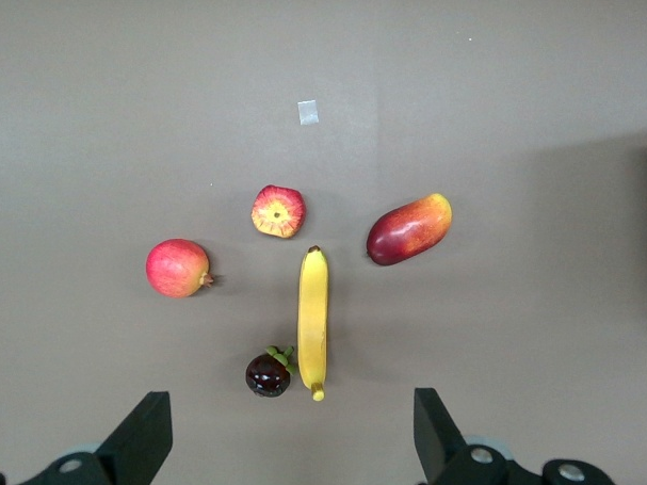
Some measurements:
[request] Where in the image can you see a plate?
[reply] Not in frame.
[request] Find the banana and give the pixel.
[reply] (313, 319)
